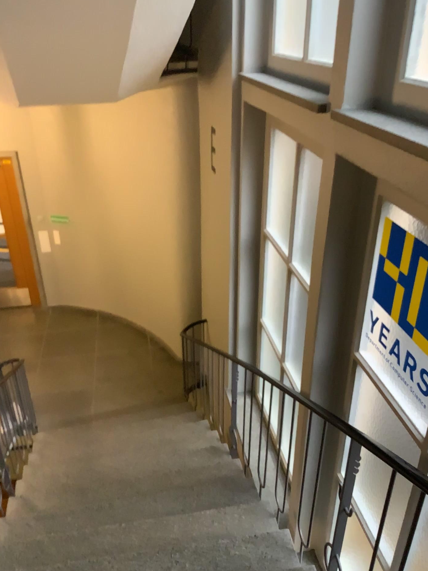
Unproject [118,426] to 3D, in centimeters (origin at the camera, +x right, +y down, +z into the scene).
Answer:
(-94, 139, 485)

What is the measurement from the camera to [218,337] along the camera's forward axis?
196 inches

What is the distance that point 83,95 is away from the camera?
386cm

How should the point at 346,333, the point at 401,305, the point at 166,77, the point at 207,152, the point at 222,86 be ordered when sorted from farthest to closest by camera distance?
the point at 207,152 > the point at 166,77 > the point at 222,86 > the point at 346,333 > the point at 401,305

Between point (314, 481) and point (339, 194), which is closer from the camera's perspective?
point (339, 194)

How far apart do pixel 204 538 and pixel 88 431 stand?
8.02 ft

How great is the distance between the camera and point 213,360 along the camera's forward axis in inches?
174

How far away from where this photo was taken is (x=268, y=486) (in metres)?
3.33

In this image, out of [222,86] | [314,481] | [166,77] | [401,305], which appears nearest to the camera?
[401,305]

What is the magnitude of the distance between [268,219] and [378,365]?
162 cm

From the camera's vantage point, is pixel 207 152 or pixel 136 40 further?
pixel 207 152

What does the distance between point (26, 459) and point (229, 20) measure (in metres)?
3.80

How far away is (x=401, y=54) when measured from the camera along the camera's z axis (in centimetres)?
178

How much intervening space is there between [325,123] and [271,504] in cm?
234

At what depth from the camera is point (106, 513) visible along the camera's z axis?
120 inches

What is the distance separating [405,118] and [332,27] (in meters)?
1.00

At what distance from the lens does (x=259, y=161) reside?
3.68 meters

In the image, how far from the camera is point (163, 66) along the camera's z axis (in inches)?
149

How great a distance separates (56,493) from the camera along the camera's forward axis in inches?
135

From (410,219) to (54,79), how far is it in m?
2.74

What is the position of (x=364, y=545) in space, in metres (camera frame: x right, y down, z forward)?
(0.75, 1.29, 2.46)

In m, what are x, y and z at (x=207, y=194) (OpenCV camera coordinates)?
(-0.06, -0.87, 4.63)

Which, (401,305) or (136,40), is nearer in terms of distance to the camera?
(401,305)
